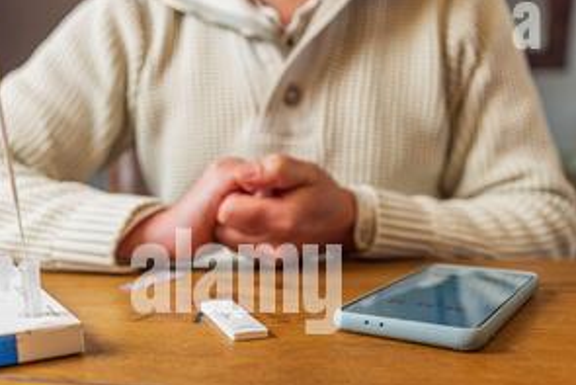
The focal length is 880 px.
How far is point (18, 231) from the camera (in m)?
0.681
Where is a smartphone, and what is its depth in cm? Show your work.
Location: (442, 305)
Opposite edges: (334, 321), (537, 288)
Apparent span = √((537 - 334)² + (321 - 288)²) = 206 px
Actual span ≈ 11.7 cm
Depth = focal length × actual span / apparent span = 880 × 11.7 / 206 = 50.0 cm
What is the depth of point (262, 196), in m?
0.642
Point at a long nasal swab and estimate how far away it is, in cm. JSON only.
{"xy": [0, 114], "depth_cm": 47.9}
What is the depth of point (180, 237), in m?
0.665
